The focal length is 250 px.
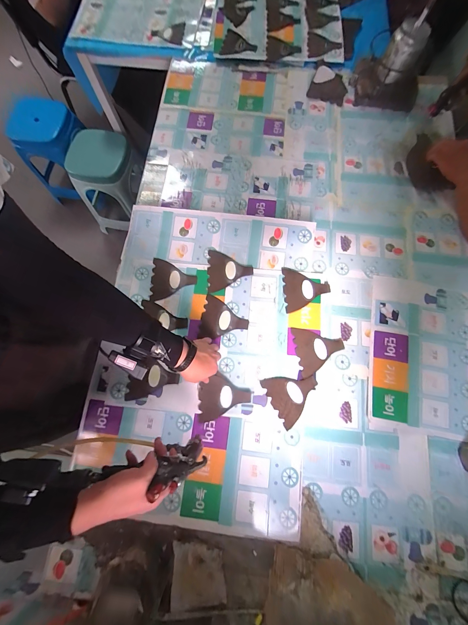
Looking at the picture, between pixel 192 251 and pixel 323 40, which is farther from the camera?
pixel 323 40

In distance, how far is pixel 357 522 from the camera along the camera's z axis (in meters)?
0.518

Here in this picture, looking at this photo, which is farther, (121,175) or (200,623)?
(121,175)

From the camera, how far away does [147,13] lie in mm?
1035

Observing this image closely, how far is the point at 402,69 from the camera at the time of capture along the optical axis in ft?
2.441

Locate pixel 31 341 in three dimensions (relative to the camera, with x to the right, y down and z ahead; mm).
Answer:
(-303, 44, 369)

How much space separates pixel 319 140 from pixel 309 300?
21.77 inches

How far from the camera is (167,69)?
0.977 metres

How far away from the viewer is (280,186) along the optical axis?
76.4 centimetres

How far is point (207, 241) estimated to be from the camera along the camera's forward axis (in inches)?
27.43

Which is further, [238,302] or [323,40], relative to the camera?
[323,40]

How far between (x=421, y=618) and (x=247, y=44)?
166.6 cm

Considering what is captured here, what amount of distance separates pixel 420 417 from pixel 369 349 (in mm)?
183

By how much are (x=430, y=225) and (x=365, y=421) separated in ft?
1.897

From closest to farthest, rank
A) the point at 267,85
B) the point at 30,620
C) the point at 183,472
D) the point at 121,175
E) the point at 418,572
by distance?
the point at 183,472 < the point at 30,620 < the point at 418,572 < the point at 267,85 < the point at 121,175

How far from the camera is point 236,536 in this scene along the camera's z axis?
1.686 ft

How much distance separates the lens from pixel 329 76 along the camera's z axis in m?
0.854

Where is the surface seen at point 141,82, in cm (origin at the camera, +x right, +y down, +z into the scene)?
(-41.6, -103.3, 110.2)

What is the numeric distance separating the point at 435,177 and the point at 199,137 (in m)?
0.737

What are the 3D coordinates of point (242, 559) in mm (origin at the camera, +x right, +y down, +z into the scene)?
(18, 506, 504)

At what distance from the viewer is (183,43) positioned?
94.6 centimetres

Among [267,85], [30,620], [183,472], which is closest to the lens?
[183,472]

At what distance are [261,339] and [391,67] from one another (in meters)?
0.933
